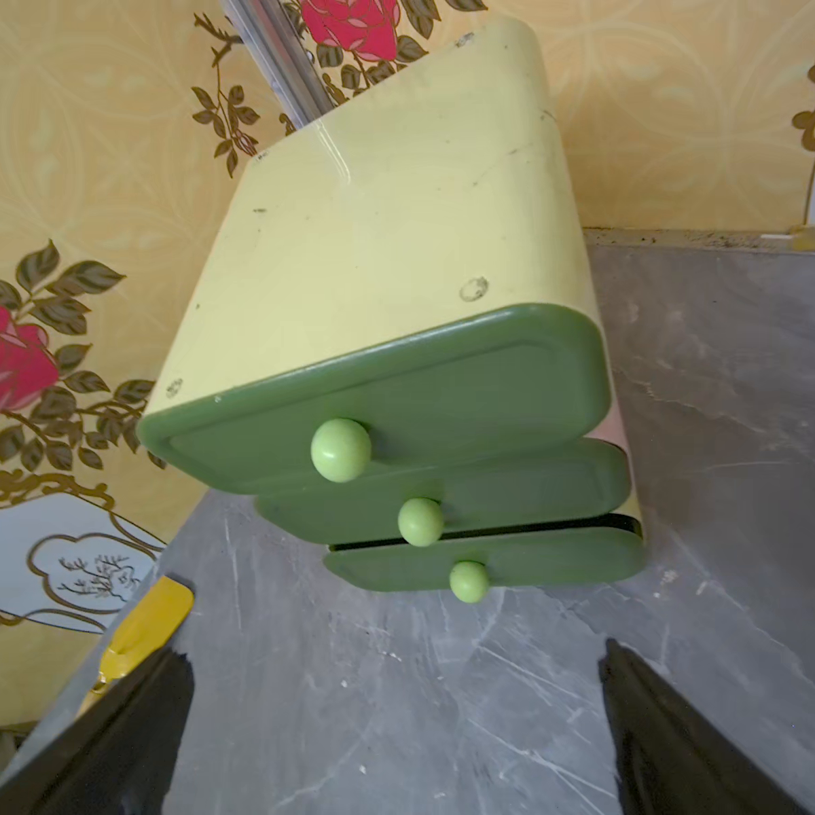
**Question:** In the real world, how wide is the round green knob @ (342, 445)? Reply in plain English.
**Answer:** Something like 0.023 m.

